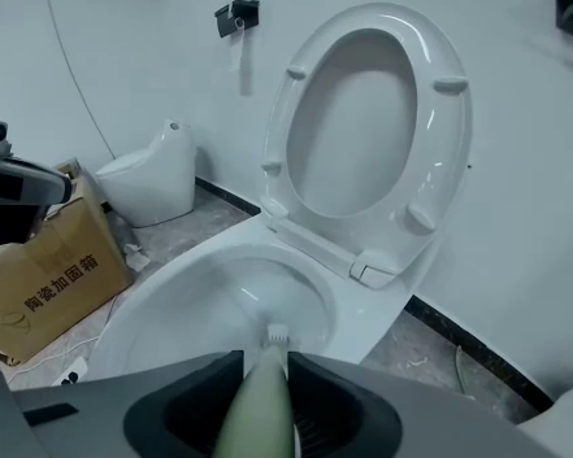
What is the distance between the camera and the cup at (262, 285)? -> This photo doesn't show any cup.
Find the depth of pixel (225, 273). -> Roughly 16.3 in from the viewpoint.
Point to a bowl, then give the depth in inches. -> (196, 300), 14.3 in
